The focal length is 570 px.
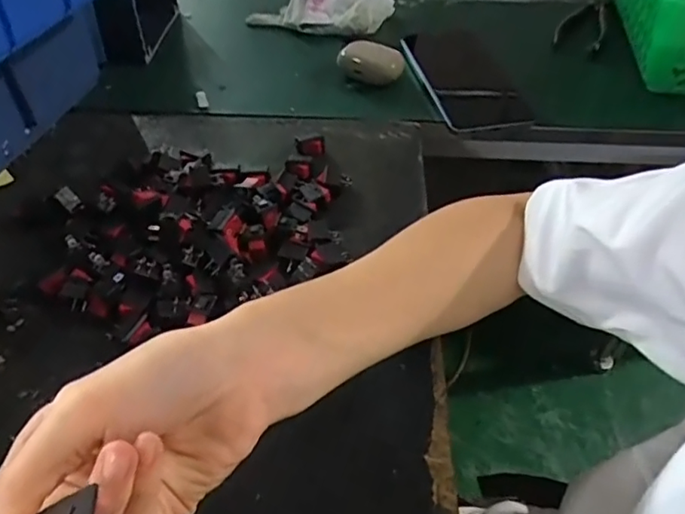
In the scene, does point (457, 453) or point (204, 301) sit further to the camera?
point (457, 453)

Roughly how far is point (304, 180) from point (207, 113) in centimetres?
13.3

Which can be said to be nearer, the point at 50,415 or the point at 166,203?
the point at 50,415

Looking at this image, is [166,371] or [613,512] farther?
[613,512]

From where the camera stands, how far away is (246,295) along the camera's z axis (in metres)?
0.326

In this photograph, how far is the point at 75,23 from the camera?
451 millimetres

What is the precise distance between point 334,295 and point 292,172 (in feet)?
0.546

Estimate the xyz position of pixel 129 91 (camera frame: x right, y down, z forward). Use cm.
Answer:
(-19.4, -15.1, 51.8)

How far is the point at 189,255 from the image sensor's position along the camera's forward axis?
0.344 metres

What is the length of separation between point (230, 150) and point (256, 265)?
12.5cm

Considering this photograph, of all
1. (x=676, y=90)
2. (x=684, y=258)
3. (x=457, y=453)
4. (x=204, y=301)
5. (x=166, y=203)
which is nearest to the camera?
(x=684, y=258)

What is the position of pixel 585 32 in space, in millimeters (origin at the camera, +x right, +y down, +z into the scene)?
(266, -247, 623)

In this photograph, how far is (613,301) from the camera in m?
0.310

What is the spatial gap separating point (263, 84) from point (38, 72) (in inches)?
7.01

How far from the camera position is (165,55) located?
538 millimetres

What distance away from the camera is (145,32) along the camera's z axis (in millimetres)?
510

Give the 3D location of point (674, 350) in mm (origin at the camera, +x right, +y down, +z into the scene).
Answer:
(175, 50, 301)

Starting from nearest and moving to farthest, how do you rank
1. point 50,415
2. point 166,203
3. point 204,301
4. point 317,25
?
point 50,415 → point 204,301 → point 166,203 → point 317,25

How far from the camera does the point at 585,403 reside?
1119 millimetres

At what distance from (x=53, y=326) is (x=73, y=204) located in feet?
0.299

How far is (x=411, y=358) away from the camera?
1.042 feet

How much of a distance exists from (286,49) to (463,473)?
0.820 m

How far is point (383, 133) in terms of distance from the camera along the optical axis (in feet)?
1.514
